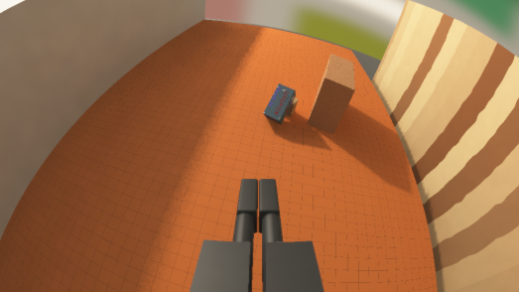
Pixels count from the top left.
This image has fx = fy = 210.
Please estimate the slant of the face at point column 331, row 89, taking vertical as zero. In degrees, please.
approximately 0 deg
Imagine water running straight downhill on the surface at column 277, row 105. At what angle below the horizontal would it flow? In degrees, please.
approximately 42 deg
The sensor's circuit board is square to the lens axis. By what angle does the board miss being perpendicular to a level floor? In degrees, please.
approximately 46 deg
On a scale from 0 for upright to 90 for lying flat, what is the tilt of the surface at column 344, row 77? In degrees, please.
approximately 90 deg
